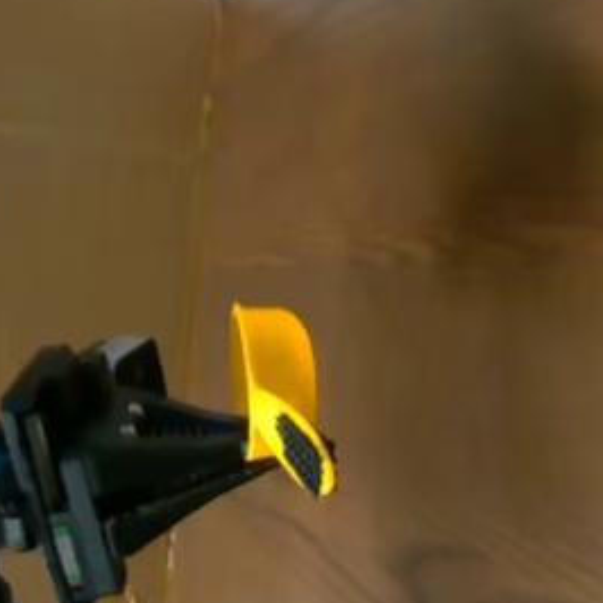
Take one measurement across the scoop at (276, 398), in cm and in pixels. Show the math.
Physical size ≈ 3.0 cm
Edge pixels: (243, 403), (315, 394)
Size in pixels = √((315 - 243)² + (403 - 394)²) = 73 px
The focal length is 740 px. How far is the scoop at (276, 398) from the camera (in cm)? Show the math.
Depth = focal length · physical size / size in pixels = 740 · 3.0 / 73 = 30.4 cm
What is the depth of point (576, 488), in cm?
38.4
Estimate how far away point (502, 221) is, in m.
0.45
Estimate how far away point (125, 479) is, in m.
0.29
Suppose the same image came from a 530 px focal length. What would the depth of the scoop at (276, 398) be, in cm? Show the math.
Depth = focal length · physical size / size in pixels = 530 · 3.0 / 73 = 21.8 cm
